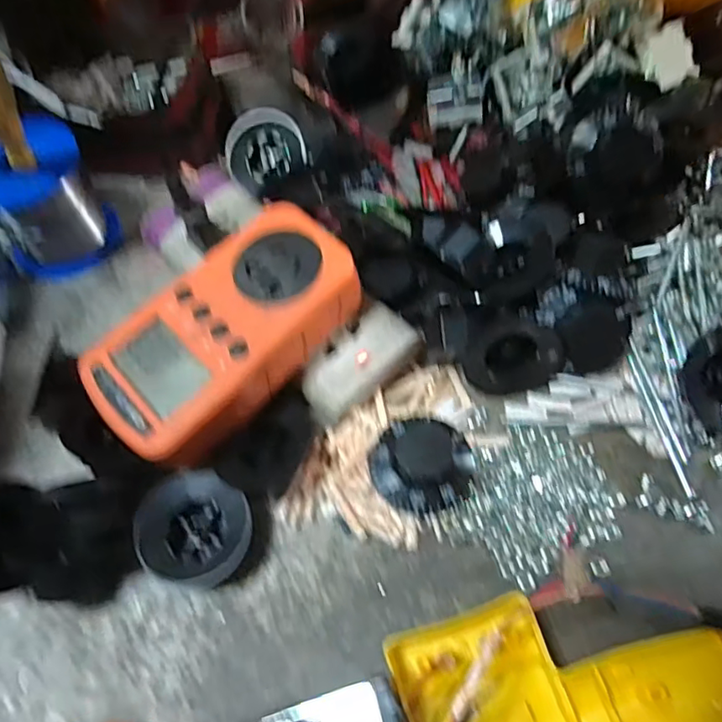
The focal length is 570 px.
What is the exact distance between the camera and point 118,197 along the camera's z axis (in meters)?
0.370

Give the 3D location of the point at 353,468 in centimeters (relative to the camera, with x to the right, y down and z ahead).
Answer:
(-0.3, 5.2, 27.3)

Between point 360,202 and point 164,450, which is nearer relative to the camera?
point 164,450

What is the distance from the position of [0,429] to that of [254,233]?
7.02 inches

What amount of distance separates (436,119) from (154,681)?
35.7 cm

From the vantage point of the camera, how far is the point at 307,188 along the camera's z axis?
0.331 meters

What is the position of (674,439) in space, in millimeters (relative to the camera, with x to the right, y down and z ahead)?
(152, 38, 276)

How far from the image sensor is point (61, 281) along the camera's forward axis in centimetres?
34.7

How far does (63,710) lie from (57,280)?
0.761 feet

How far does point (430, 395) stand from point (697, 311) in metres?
0.140

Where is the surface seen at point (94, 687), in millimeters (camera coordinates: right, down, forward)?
(-112, 137, 239)

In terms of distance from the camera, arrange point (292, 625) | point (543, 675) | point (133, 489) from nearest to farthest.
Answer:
point (543, 675) < point (292, 625) < point (133, 489)

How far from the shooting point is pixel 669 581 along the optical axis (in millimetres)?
250

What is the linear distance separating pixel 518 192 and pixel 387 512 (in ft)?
0.625

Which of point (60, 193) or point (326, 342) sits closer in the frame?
point (326, 342)

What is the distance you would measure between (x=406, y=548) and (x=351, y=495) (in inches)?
1.37

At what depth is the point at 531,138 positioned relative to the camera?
0.345m

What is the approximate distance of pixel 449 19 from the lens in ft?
1.191

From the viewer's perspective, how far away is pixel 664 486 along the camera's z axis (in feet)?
0.885

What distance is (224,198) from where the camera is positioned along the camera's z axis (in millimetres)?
331

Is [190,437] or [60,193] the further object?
[60,193]

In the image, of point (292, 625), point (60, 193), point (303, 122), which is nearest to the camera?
point (292, 625)

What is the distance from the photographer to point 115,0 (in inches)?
14.97
